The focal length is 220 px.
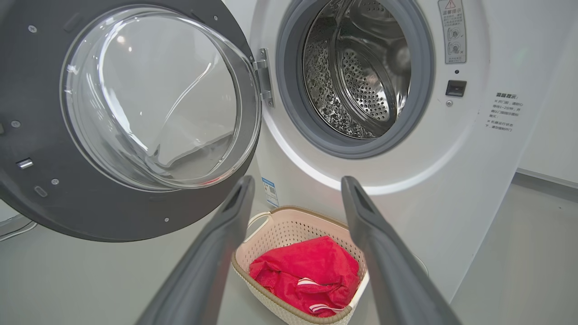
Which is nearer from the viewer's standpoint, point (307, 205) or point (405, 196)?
point (405, 196)

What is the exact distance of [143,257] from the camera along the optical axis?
677mm

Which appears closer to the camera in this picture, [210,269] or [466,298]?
[210,269]

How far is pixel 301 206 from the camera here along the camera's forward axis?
62.8cm

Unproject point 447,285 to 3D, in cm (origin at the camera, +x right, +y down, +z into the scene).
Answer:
(31.0, 21.0, 42.3)

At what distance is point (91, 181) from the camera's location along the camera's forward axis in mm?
284

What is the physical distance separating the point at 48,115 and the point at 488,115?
0.521 meters

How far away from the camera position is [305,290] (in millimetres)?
475

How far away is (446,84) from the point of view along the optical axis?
297 mm

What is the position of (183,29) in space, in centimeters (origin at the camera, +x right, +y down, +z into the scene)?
(-15.6, -22.3, 32.4)

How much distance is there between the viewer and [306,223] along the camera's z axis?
57.4 cm

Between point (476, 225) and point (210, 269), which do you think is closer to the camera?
point (210, 269)

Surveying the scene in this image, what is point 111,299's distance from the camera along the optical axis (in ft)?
1.833

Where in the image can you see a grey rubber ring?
(289, 90)

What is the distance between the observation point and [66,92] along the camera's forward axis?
0.249 meters

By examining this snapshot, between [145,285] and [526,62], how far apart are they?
2.787 ft

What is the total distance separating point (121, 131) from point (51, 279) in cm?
68.0

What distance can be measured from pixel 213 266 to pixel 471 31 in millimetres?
364
